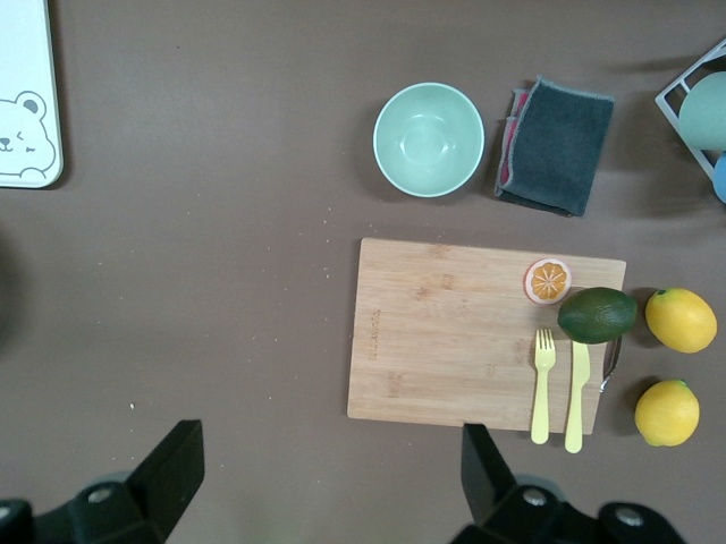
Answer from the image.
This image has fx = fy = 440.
<question>So how far away from us is the blue bowl seen at column 429, row 127 in this picture?</question>
<answer>Its depth is about 507 mm.</answer>
<question>If you want to line up with the blue bowl seen at column 429, row 127, is it a left or a right move?</question>
<answer>Right, judging by the image.</answer>
<question>How far must the jaws travel forward to reach the level of the cutting board seen at column 447, row 322?</question>
<answer>Approx. 384 mm.</answer>
